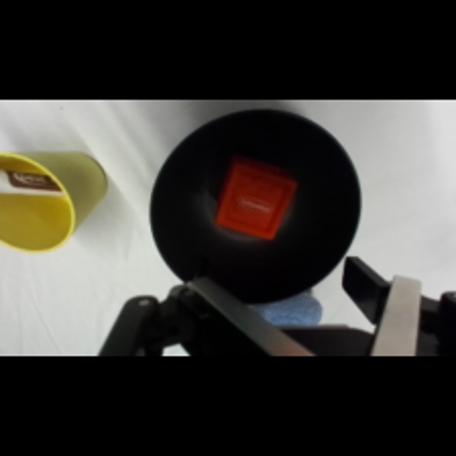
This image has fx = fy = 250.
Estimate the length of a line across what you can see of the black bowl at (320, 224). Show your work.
Real size ~ 16.9 cm
Opposite edges: (161, 170), (353, 238)
Size in the image = sqrt((353 - 161)**2 + (238 - 170)**2) = 204 px
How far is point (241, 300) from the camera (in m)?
0.242
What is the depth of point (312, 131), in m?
0.183
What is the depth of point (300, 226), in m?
0.264
